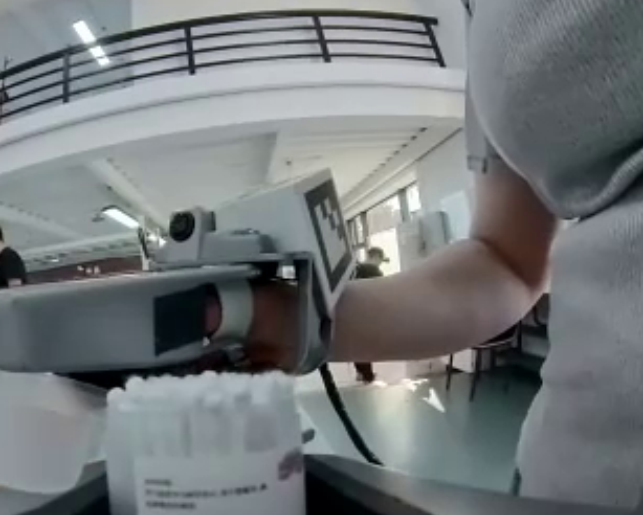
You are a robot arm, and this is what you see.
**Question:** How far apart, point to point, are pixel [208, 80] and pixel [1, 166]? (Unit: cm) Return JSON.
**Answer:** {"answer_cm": 205.7}

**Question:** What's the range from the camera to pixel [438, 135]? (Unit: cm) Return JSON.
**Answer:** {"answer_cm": 366.0}

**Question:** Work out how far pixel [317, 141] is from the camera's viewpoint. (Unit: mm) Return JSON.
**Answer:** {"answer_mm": 3787}

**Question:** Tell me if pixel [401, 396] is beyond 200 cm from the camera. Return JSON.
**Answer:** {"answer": true}

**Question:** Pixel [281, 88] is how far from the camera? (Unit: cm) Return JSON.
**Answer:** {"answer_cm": 259.9}

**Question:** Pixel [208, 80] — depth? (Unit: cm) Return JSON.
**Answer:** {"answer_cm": 237.9}

